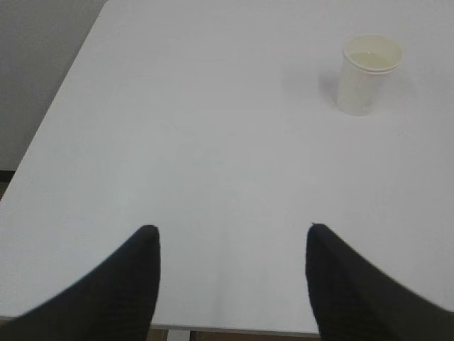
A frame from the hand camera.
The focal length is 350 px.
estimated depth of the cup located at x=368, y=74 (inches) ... 16.7
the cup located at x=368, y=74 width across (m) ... 0.054
